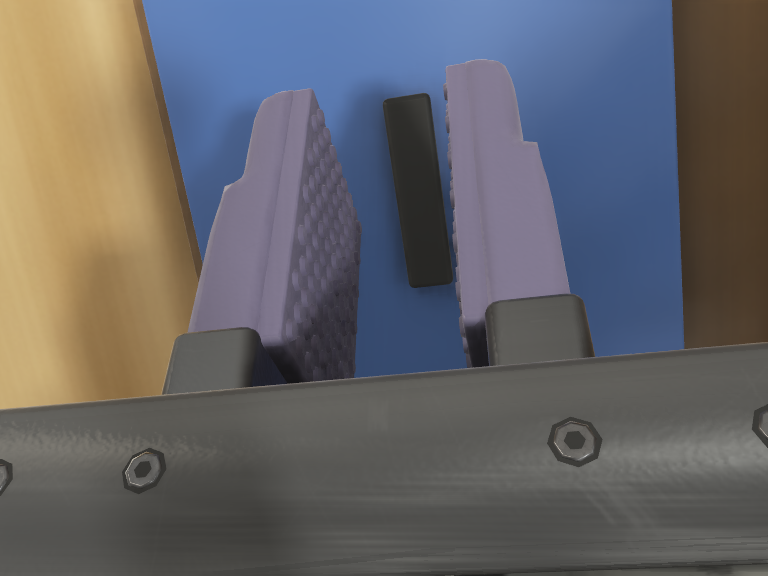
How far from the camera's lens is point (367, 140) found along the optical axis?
0.577 ft

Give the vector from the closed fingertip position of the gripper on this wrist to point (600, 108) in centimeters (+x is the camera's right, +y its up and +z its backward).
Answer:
(5.1, 1.9, -3.7)

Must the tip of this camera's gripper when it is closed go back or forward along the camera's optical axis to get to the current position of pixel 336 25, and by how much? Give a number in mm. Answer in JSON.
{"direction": "forward", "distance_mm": 40}

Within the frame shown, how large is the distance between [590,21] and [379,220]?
0.234 ft

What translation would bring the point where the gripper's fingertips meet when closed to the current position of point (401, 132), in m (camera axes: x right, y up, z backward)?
(0.002, 0.014, -0.040)

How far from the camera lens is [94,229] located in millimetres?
218

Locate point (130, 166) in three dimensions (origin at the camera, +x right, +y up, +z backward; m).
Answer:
(-0.080, 0.038, -0.210)

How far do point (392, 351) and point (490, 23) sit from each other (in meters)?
0.091

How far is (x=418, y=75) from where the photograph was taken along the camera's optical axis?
0.169 metres

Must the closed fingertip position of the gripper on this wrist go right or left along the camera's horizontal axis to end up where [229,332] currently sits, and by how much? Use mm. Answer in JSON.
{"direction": "left", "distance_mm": 22}

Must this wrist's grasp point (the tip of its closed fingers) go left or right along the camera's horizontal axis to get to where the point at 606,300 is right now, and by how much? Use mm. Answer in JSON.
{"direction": "right", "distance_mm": 57}

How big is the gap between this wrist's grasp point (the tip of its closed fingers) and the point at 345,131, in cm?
5.1

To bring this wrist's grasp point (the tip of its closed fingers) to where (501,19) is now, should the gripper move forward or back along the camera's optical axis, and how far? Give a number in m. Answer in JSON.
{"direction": "forward", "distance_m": 0.034}

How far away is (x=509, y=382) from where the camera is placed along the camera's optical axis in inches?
2.63

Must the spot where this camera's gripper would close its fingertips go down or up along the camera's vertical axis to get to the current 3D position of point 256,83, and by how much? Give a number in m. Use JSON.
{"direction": "up", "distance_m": 0.028}

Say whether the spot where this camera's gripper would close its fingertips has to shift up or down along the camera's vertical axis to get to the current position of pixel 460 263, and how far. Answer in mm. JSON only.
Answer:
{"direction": "down", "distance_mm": 22}

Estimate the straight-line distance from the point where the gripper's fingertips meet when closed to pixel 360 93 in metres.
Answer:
0.051

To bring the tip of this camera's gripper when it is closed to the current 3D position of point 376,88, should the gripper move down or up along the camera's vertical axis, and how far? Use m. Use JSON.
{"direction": "up", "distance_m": 0.026}

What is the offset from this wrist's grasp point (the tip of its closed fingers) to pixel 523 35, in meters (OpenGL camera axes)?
(0.031, 0.036, -0.035)

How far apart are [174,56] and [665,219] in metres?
0.134
